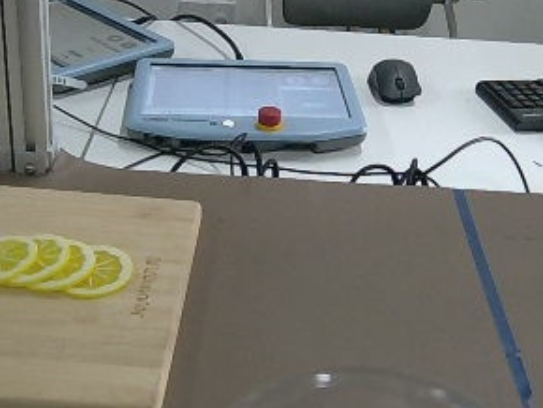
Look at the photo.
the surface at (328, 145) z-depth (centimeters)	105.7
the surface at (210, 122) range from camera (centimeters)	105.2
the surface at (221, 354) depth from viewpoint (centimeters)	59.3
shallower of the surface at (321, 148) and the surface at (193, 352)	surface at (193, 352)
